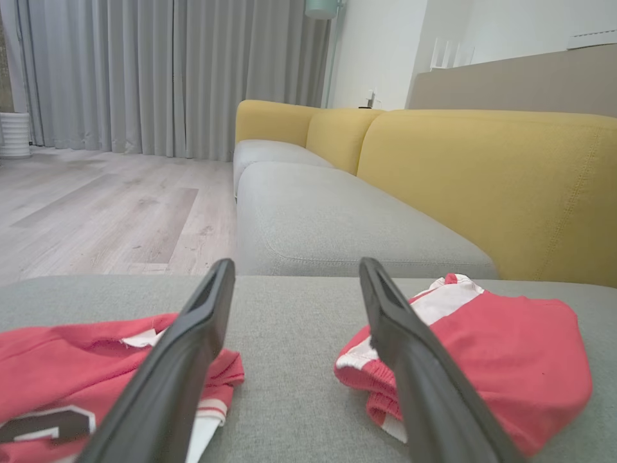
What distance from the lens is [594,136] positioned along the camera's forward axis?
2.102ft

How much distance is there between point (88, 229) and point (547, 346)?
5.360 feet

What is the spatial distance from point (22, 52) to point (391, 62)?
3332 mm

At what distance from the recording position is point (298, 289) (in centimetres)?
39.8

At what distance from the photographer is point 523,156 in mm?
754

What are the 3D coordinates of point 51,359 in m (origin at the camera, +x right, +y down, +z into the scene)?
(-0.153, 0.076, 0.172)

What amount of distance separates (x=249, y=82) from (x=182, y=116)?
2.610 ft

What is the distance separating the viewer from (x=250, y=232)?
0.80m

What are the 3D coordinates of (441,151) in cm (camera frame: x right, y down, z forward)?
(43.3, -26.0, 104.6)

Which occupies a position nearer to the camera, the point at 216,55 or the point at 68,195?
the point at 68,195

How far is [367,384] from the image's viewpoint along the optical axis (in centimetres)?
21.9

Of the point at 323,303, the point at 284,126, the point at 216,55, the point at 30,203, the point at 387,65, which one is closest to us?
the point at 323,303

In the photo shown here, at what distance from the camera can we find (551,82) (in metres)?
1.02

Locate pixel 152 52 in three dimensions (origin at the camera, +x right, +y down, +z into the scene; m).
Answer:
(-1.534, -1.761, 3.046)

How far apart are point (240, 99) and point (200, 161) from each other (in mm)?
795

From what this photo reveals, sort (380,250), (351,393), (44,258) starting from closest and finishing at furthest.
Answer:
(351,393)
(380,250)
(44,258)

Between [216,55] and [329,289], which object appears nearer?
[329,289]

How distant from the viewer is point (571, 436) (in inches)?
9.18

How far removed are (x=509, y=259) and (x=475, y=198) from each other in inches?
7.93

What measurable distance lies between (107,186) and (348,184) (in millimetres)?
1725

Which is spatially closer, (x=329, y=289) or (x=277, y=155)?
(x=329, y=289)

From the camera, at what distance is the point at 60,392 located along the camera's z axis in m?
0.16

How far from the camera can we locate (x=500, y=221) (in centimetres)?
79.0
